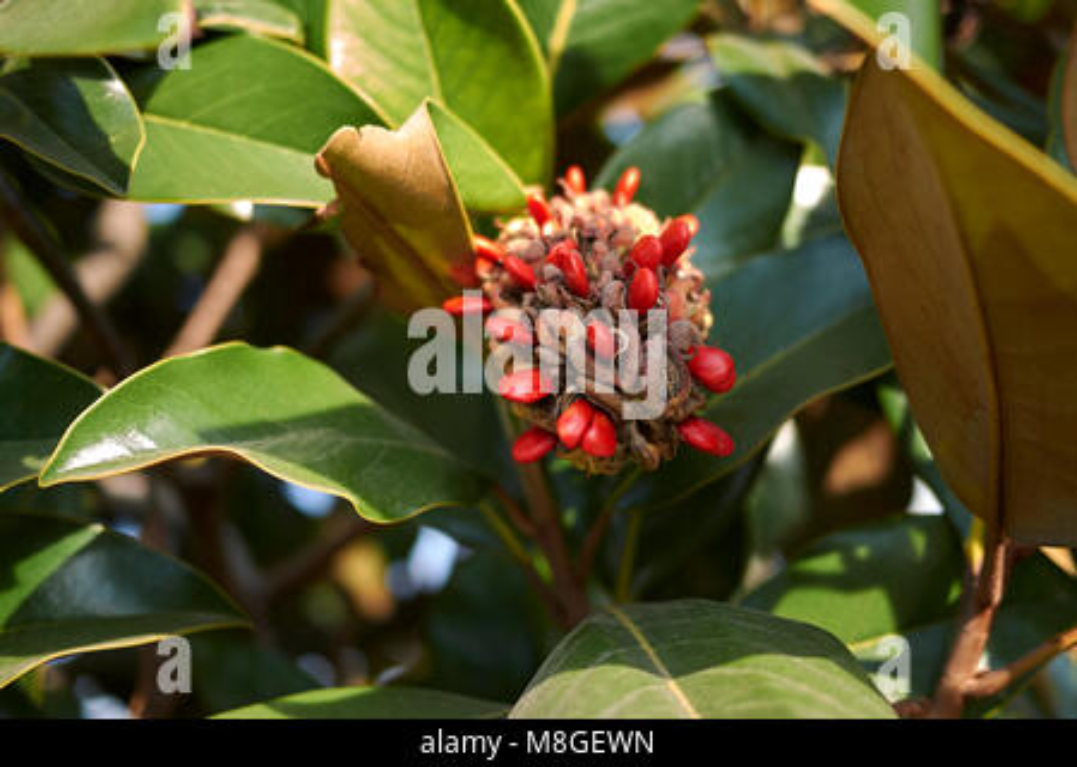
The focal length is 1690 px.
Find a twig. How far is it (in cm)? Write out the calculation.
Position in the image: (975, 624)
Endpoints: (946, 717), (999, 526)
Size in the image = √((999 - 946)² + (717 - 526)²) = 198 px
True size ≈ 5.4 cm
Depth = focal length · true size / size in the image = 1690 · 5.4 / 198 = 46.1 cm
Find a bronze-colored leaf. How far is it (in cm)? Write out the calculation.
Position in the image: (401, 209)
Endpoints: (370, 125), (435, 303)
Size in the image = √((435 - 370)² + (303 - 125)²) = 189 px
True size ≈ 4.9 cm
Depth = focal length · true size / size in the image = 1690 · 4.9 / 189 = 43.8 cm
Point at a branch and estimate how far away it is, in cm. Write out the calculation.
Position in the image: (221, 291)
Endpoints: (173, 355), (262, 226)
Size in the image = √((262 - 173)² + (355 - 226)²) = 157 px
True size ≈ 6.0 cm
Depth = focal length · true size / size in the image = 1690 · 6.0 / 157 = 64.6 cm
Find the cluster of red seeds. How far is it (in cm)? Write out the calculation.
Position in the image: (581, 281)
Endpoints: (562, 180), (653, 468)
Size in the image = √((653 - 562)² + (468 - 180)²) = 302 px
True size ≈ 7.9 cm
Depth = focal length · true size / size in the image = 1690 · 7.9 / 302 = 44.2 cm
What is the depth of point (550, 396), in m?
0.44
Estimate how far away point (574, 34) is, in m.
0.53
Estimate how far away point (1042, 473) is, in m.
0.41
